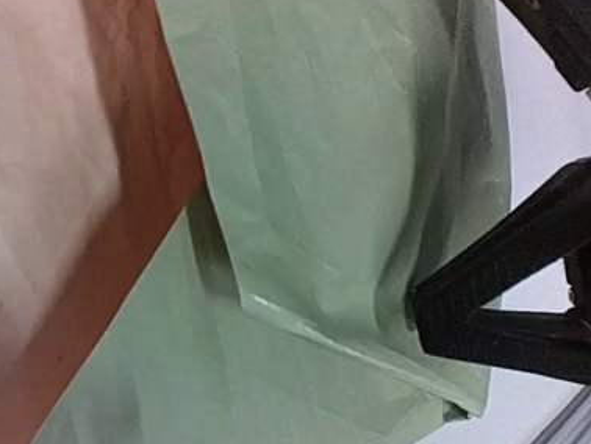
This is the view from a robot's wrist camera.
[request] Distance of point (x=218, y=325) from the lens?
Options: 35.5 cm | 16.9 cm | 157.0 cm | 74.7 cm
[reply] 16.9 cm
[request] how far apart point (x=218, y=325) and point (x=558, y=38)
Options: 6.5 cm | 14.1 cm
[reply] 14.1 cm
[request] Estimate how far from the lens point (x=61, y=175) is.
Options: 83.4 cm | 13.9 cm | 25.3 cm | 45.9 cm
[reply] 13.9 cm
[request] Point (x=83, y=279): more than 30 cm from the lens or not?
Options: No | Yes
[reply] No
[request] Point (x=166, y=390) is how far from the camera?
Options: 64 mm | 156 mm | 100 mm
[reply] 156 mm
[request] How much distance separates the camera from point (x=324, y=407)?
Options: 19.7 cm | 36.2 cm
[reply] 19.7 cm
